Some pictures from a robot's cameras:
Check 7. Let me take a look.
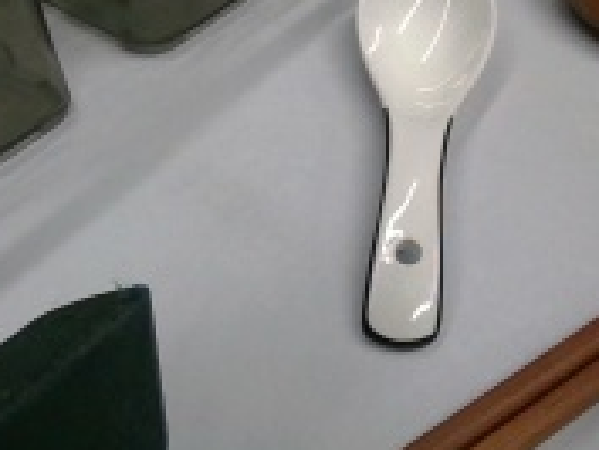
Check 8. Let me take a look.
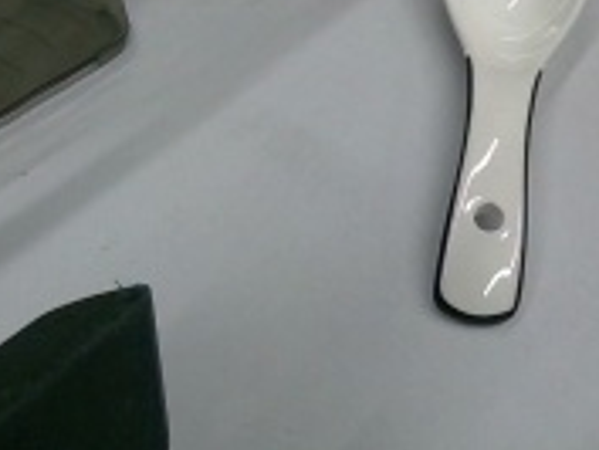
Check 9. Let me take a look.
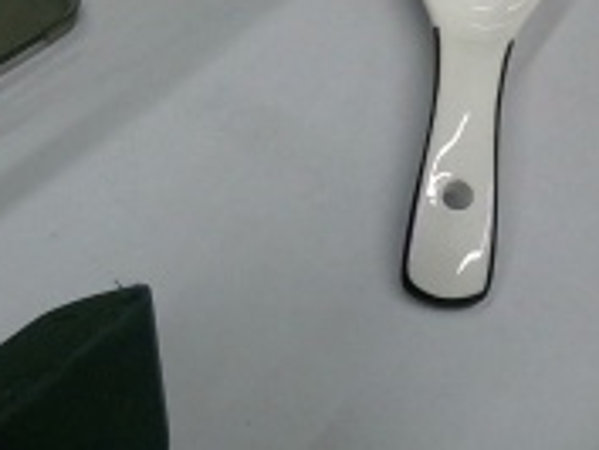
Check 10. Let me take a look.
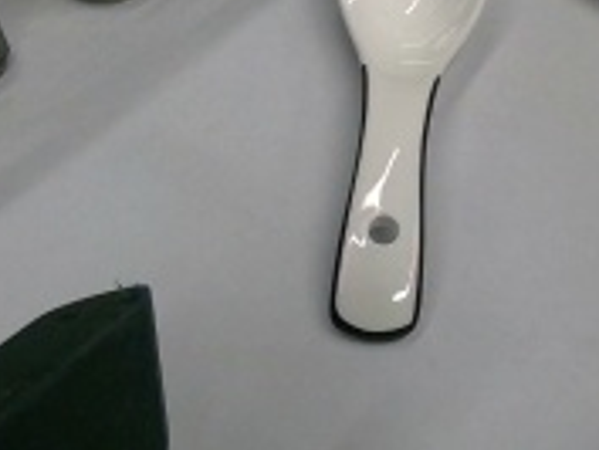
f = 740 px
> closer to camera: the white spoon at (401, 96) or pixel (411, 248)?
pixel (411, 248)
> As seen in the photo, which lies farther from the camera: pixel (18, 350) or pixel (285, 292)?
pixel (285, 292)
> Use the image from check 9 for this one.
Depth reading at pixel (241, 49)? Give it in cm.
18.5 cm
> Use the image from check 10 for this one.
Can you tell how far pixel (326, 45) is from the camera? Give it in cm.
20.1 cm
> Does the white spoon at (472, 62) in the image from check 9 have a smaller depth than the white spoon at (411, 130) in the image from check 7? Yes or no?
yes
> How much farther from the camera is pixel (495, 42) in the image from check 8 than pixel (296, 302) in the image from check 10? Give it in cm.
3.0 cm
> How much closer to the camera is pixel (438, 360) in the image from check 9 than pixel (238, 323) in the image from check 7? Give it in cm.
3.7 cm
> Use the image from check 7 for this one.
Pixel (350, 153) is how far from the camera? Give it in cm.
20.4 cm
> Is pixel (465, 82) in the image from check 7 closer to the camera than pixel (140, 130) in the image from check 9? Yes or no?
no
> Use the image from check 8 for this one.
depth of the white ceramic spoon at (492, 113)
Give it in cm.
16.1 cm
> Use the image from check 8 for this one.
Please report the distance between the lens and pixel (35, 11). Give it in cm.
17.4 cm
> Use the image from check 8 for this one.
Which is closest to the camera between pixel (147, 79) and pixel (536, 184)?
pixel (536, 184)
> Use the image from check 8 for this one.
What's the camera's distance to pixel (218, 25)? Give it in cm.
20.5 cm
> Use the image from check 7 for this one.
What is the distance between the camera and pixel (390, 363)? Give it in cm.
15.9 cm
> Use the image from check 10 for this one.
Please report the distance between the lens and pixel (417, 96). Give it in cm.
16.9 cm
